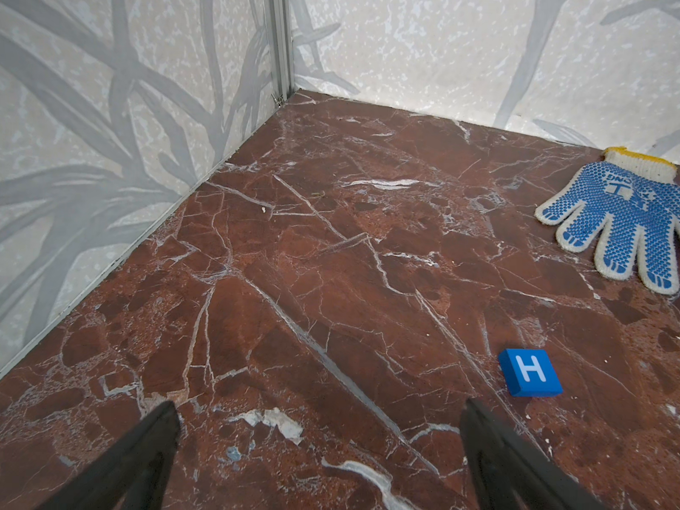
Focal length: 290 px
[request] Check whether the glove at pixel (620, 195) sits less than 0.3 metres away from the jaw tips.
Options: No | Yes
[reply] No
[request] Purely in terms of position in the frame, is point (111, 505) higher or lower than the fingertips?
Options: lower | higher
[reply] lower
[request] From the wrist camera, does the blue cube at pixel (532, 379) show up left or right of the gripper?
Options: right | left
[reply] right
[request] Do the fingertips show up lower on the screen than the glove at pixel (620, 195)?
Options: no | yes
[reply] yes
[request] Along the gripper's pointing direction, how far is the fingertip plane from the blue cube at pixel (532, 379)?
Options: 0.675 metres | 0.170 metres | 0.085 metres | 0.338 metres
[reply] 0.085 metres
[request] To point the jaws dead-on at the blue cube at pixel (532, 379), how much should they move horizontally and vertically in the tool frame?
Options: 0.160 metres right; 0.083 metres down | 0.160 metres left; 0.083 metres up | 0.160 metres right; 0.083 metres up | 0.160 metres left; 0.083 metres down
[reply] 0.160 metres right; 0.083 metres down
